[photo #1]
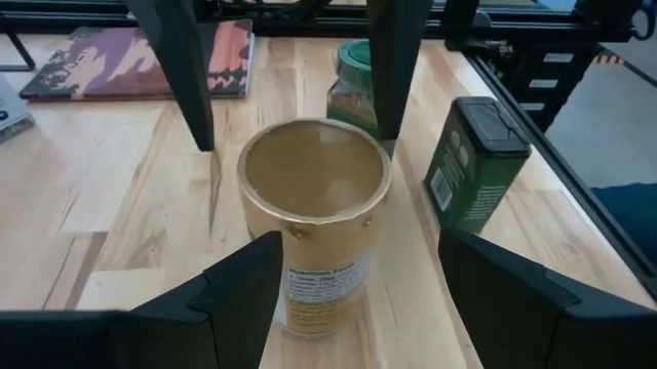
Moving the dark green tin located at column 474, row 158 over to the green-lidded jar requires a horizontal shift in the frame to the left.
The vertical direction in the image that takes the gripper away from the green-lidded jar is down.
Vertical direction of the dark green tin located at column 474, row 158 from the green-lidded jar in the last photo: down
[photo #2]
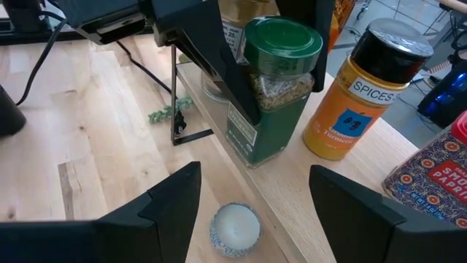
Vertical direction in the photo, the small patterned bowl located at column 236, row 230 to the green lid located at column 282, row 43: up.
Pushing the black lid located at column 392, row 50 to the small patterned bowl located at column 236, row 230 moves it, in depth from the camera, farther
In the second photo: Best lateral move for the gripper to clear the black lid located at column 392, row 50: left.
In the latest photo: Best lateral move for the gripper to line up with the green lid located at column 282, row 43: right.
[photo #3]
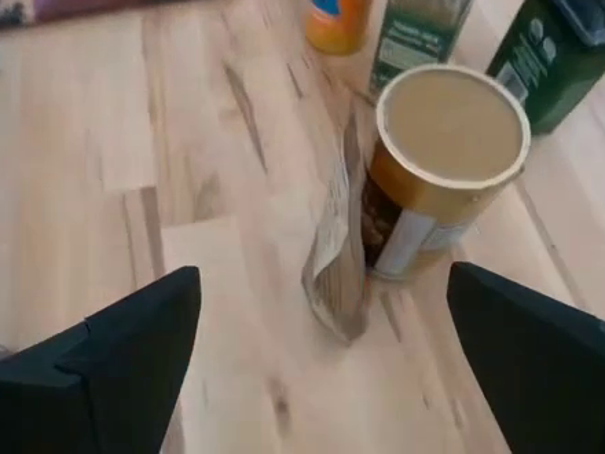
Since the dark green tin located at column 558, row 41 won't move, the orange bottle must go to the right in the image to meet it.
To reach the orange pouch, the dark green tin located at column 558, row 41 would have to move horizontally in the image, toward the left.
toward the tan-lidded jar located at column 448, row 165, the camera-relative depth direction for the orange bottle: closer
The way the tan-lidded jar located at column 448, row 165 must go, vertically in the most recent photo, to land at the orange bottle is up.
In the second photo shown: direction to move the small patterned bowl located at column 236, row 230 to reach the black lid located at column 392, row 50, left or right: right
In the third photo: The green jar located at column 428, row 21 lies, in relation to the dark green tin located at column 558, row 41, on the left side of it in the image.
